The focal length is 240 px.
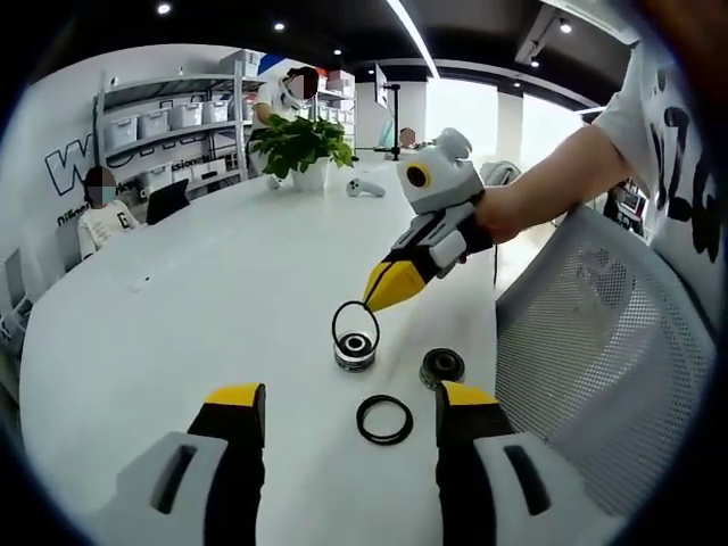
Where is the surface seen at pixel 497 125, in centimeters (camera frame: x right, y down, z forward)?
(285.8, -317.4, 369.9)

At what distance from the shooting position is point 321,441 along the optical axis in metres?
0.161

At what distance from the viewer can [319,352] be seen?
0.796ft

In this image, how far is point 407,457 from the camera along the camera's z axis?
0.149 meters

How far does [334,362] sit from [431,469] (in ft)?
0.458

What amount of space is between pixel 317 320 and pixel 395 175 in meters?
1.066

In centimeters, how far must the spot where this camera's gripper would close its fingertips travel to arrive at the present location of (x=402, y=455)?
9.4

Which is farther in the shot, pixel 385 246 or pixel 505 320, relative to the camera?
pixel 385 246

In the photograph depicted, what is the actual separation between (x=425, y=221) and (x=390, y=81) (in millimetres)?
5911

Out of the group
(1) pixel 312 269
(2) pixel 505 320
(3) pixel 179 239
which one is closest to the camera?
(2) pixel 505 320

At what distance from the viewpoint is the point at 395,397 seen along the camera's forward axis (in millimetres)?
196

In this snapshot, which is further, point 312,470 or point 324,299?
point 324,299

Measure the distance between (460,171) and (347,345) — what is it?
0.650 ft

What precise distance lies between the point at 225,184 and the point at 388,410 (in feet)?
9.729

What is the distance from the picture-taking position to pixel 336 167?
137.0 centimetres

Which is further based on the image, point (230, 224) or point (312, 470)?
point (230, 224)

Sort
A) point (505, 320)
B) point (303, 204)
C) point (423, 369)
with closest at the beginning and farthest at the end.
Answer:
point (423, 369), point (505, 320), point (303, 204)

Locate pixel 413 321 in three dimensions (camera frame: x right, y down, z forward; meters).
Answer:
(0.063, 0.053, 0.284)

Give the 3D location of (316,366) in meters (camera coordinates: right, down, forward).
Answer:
(-0.044, 0.089, 0.226)

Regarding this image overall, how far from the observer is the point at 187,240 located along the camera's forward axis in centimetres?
49.5

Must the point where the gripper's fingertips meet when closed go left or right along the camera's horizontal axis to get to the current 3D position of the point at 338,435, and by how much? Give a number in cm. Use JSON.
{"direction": "left", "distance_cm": 2.2}

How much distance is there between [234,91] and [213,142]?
0.728 m

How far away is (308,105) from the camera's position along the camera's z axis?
281.8cm

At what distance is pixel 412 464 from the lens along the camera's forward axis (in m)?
0.143

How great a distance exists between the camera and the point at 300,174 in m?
0.801

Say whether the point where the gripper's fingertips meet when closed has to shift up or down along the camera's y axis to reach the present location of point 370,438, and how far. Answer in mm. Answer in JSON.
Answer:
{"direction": "down", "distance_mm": 71}

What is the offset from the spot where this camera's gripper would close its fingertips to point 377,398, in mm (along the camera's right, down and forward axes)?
(11, 49, 79)
